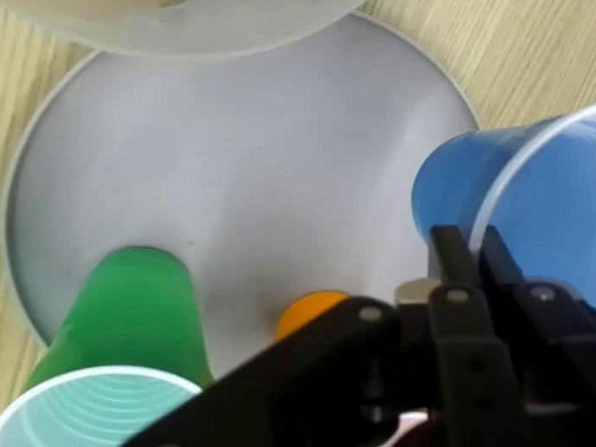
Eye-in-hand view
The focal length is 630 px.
camera distance: point 2,62 less than point 260,306? Reply YES or NO. YES
whats closer to the camera point 380,195 or point 264,387
Reply in plain English. Point 264,387 is closer.
depth of point 95,367
Reply in plain English. The depth is 24.7cm.
Do you think point 14,36 or point 574,405 is closer to the camera? Reply in plain English. Point 574,405, it seems.
From point 574,405, how far is point 95,367? Reply in plain English. Close to 19.3cm.
From point 380,195, how far is point 14,36? Reply in plain English. They're about 20.1cm apart.
